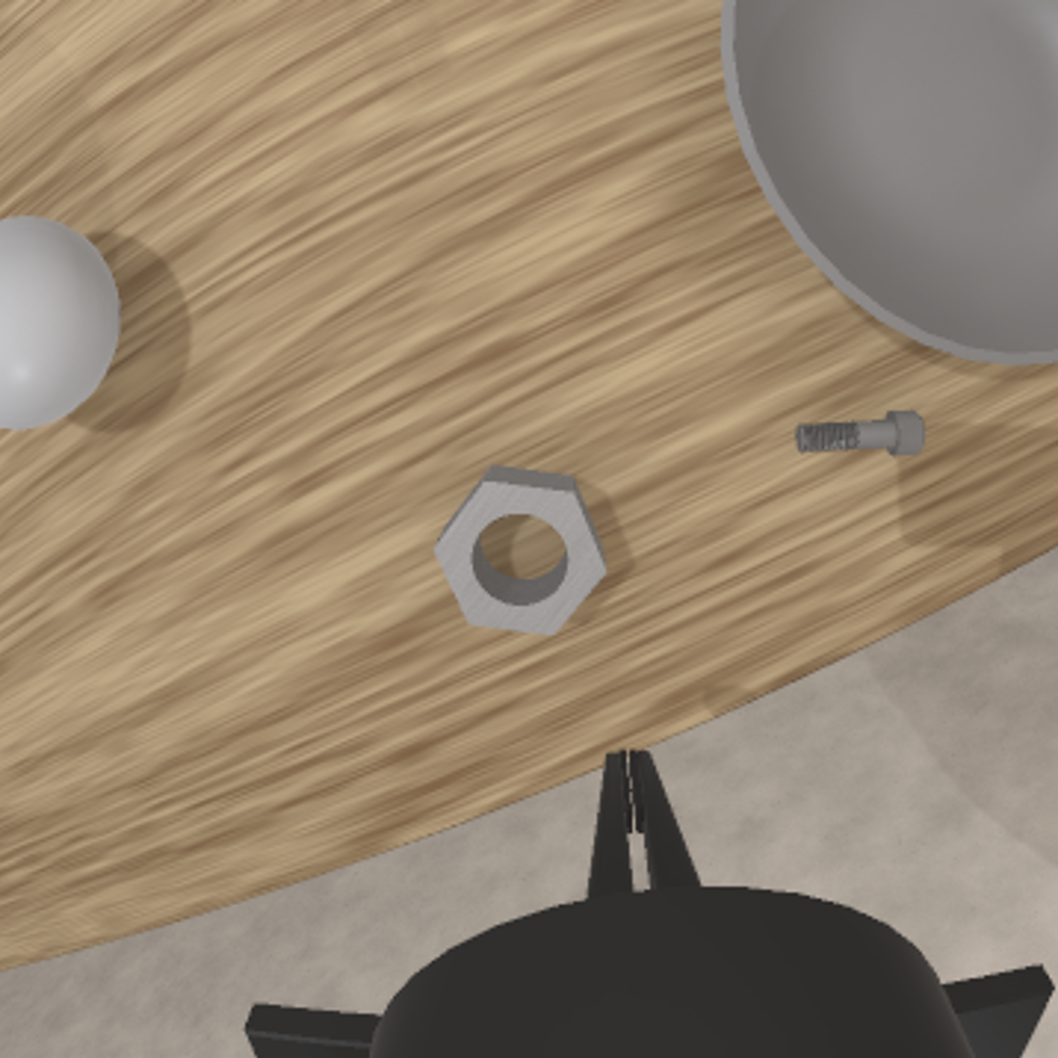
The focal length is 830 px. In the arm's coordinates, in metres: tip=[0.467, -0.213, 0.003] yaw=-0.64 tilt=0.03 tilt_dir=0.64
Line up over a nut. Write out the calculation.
Nut: at (506, 592)
Where the gripper would land: (611, 636)
Error right in the image ~ -0.028 m
Error up in the image ~ 0.019 m
Image right, in the arm's axes = (cos(yaw), sin(yaw)) = (cos(-0.64), sin(-0.64)) = (0.802, -0.597)
Image up, in the arm's axes = (-sin(yaw), cos(yaw)) = (0.597, 0.802)
Move = error right * image right + error up * image up = -0.028 * (0.802, -0.597) + 0.019 * (0.597, 0.802) = (-0.011, 0.032) m
New position = tip + move = (0.467, -0.213) + (-0.011, 0.032) = (0.456, -0.181) m
Distance to move = sqrt((-0.011)**2 + 0.032**2) = 0.034 m
Already lined up (within 0.02 m)? 0.034 >= 0.02, so no
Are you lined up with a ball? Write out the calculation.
Ball: at (19, 323)
Where the gripper would land: (611, 636)
Error right in the image ~ -0.138 m
Error up in the image ~ 0.100 m
Image right, in the arm's axes = (cos(yaw), sin(yaw)) = (cos(-0.64), sin(-0.64)) = (0.802, -0.597)
Image up, in the arm's axes = (-sin(yaw), cos(yaw)) = (0.597, 0.802)
Move = error right * image right + error up * image up = -0.138 * (0.802, -0.597) + 0.100 * (0.597, 0.802) = (-0.051, 0.163) m
New position = tip + move = (0.467, -0.213) + (-0.051, 0.163) = (0.416, -0.050) m
Distance to move = sqrt((-0.051)**2 + 0.163**2) = 0.171 m
Lined up (within 0.02 m)? 0.171 >= 0.02, so no
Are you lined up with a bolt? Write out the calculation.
Bolt: at (867, 435)
Where the gripper would land: (611, 636)
Error right in the image ~ 0.069 m
Error up in the image ~ 0.059 m
Image right, in the arm's axes = (cos(yaw), sin(yaw)) = (cos(-0.64), sin(-0.64)) = (0.802, -0.597)
Image up, in the arm's axes = (-sin(yaw), cos(yaw)) = (0.597, 0.802)
Move = error right * image right + error up * image up = 0.069 * (0.802, -0.597) + 0.059 * (0.597, 0.802) = (0.091, 0.006) m
New position = tip + move = (0.467, -0.213) + (0.091, 0.006) = (0.558, -0.207) m
Distance to move = sqrt(0.091**2 + 0.006**2) = 0.091 m
Lined up (within 0.02 m)? 0.091 >= 0.02, so no
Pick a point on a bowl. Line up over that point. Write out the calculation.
Bowl: at (982, 158)
Where the gripper would land: (611, 636)
Error right in the image ~ 0.105 m
Error up in the image ~ 0.138 m
Image right, in the arm's axes = (cos(yaw), sin(yaw)) = (cos(-0.64), sin(-0.64)) = (0.802, -0.597)
Image up, in the arm's axes = (-sin(yaw), cos(yaw)) = (0.597, 0.802)
Move = error right * image right + error up * image up = 0.105 * (0.802, -0.597) + 0.138 * (0.597, 0.802) = (0.167, 0.048) m
New position = tip + move = (0.467, -0.213) + (0.167, 0.048) = (0.634, -0.165) m
Distance to move = sqrt(0.167**2 + 0.048**2) = 0.174 m
Already lined up (within 0.02 m)? 0.174 >= 0.02, so no
